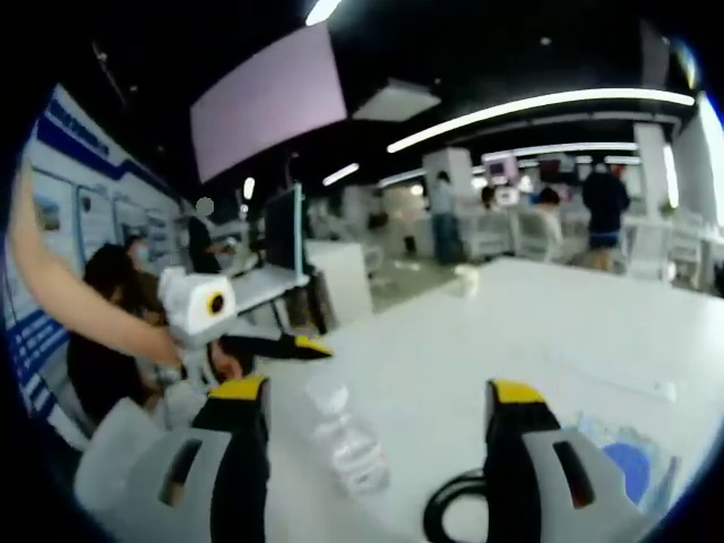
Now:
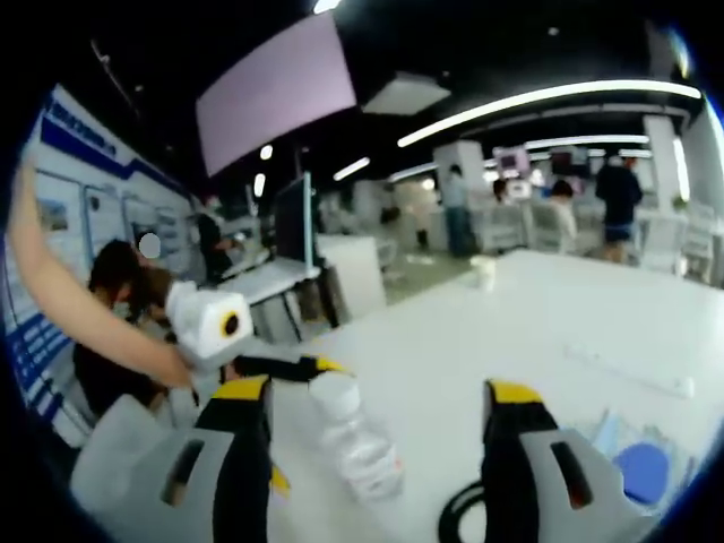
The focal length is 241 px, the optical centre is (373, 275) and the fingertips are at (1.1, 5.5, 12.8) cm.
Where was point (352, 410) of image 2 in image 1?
[342, 406]
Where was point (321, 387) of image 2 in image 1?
[314, 385]
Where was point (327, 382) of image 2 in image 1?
[319, 382]
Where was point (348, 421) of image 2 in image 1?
[339, 417]
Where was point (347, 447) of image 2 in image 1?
[338, 442]
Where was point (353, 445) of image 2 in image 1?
[343, 440]
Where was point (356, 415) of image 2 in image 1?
[346, 412]
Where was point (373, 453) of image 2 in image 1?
[361, 448]
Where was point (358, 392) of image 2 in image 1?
[348, 392]
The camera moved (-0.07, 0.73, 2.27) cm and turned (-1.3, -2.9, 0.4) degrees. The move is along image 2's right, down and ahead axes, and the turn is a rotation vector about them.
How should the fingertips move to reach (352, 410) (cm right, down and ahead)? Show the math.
Same point in image 1: (342, 406)
Lens distortion: too large to triangulate
Estimated depth ~ 13.4 cm
Right of the camera ~ -1.3 cm
Down from the camera ~ 8.4 cm
Offset = (right, down, depth) - fingertips = (-1.3, 8.4, 13.4) - (1.1, 5.5, 12.8) = (-2.4, 2.9, 0.6) cm
Between the fingers? no
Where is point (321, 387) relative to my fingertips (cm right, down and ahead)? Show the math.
Same point in image 1: (314, 385)
Lens distortion: small
With the camera's turn undone = (314, 385) rotated by (1.3, 2.9, -0.4) degrees = (328, 378)
Parallax in y = 378 - 387 = -9 px, too small to triangulate
Estimated depth ~ 13.7 cm
Right of the camera ~ -3.2 cm
Down from the camera ~ 7.0 cm
Offset = (right, down, depth) - fingertips = (-3.2, 7.0, 13.7) - (1.1, 5.5, 12.8) = (-4.3, 1.5, 0.9) cm
Between the fingers? maybe
